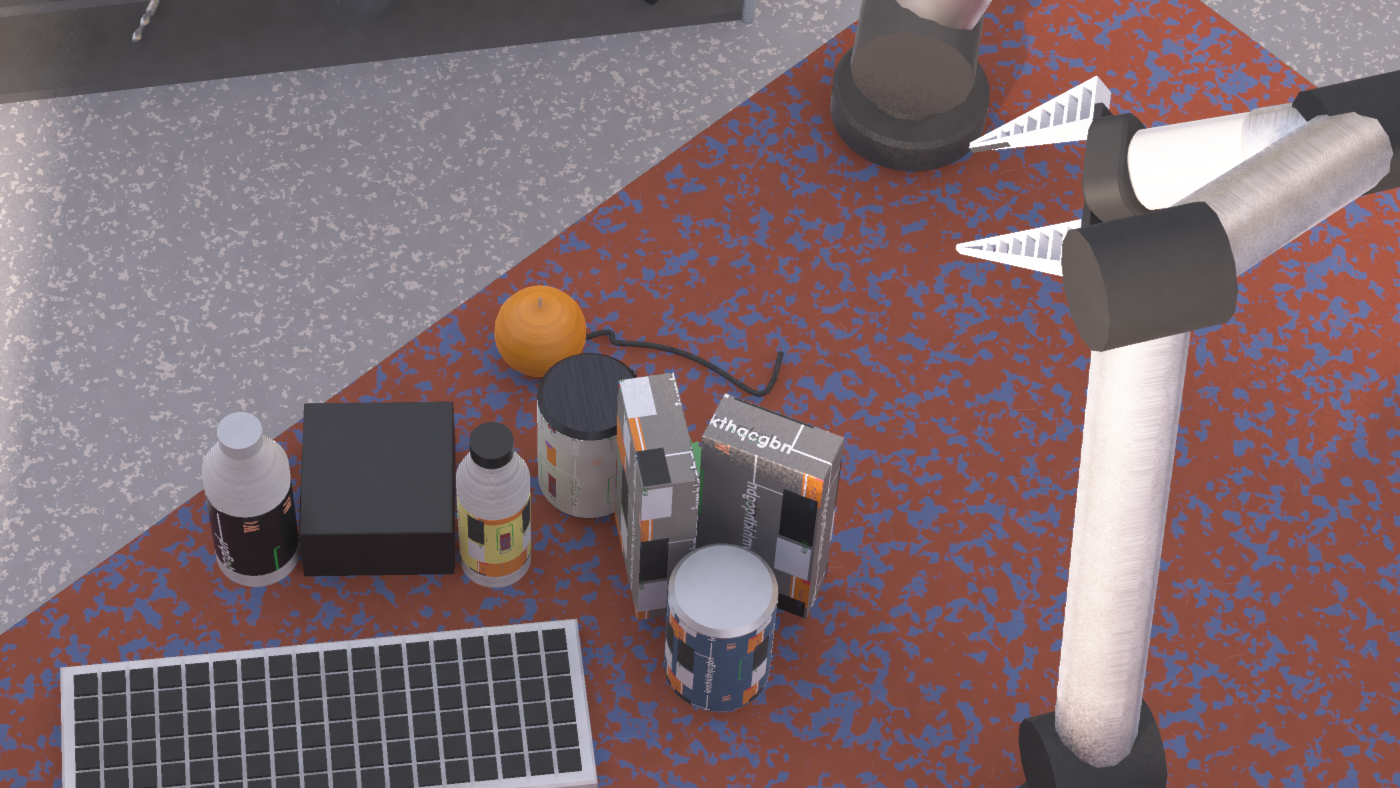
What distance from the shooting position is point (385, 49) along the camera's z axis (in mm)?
3383

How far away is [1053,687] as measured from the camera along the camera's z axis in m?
2.160

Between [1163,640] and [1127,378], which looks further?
[1163,640]

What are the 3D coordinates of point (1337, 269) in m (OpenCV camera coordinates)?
(0.492, -0.096, 2.379)

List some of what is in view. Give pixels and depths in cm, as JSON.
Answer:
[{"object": "box", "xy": [654, 487], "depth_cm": 203.9}, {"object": "keyboard", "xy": [339, 715], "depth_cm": 210.8}]

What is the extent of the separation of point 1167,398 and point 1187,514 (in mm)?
544

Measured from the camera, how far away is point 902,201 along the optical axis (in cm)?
240.2

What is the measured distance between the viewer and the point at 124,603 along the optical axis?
2171mm

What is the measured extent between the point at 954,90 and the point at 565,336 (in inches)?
14.12

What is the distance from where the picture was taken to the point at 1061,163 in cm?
242.9

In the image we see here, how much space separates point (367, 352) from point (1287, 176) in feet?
5.204

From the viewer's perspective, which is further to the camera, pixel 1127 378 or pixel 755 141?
pixel 755 141

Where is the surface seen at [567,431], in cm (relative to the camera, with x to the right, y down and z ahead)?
(-9.2, 2.6, 213.8)

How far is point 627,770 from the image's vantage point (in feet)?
6.925

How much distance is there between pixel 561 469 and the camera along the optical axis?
217.7 centimetres

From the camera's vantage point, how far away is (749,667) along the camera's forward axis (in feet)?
6.872

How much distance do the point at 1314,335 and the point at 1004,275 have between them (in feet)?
0.784

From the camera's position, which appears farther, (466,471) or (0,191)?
(0,191)
